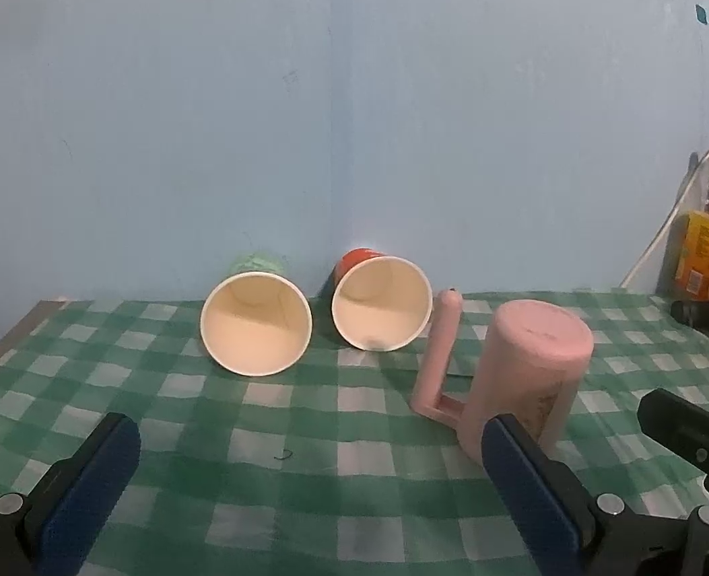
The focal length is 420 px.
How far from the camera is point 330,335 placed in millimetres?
389

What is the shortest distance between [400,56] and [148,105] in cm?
26.0

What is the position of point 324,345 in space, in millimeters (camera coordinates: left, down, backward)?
(26, 52, -371)

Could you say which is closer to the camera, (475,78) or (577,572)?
(577,572)

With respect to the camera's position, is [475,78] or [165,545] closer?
[165,545]

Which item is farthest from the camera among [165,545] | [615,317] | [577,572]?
[615,317]

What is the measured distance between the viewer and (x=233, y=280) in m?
0.295

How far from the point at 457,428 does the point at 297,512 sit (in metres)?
0.126

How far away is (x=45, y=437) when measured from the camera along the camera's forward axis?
218 millimetres

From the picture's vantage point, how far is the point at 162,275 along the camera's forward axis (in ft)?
1.395

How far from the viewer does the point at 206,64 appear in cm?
34.6

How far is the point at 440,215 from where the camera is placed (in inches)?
17.55

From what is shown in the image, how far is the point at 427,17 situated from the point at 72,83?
0.380 metres

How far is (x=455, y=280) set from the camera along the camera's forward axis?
0.480m

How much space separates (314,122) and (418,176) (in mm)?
122

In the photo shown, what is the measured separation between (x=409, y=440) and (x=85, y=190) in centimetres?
40.6

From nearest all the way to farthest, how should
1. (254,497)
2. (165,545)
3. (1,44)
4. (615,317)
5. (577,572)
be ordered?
(577,572)
(165,545)
(254,497)
(1,44)
(615,317)

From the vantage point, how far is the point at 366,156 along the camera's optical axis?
409 millimetres

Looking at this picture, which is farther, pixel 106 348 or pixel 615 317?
pixel 615 317

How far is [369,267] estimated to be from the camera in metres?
0.359

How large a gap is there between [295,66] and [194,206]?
0.177 m

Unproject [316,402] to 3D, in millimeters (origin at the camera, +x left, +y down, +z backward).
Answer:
(27, 84, -298)

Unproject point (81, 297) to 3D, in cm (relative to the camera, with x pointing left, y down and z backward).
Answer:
(32.7, 1.0, -42.0)
